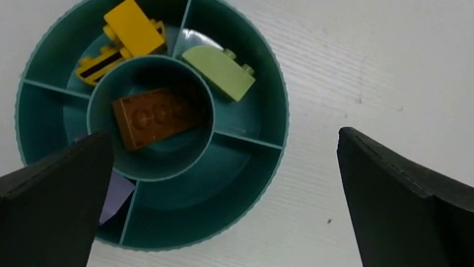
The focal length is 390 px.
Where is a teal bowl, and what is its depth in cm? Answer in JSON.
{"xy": [200, 177], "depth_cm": 28.5}
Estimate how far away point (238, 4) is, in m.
0.316
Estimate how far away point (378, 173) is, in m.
0.106
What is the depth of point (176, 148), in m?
0.274
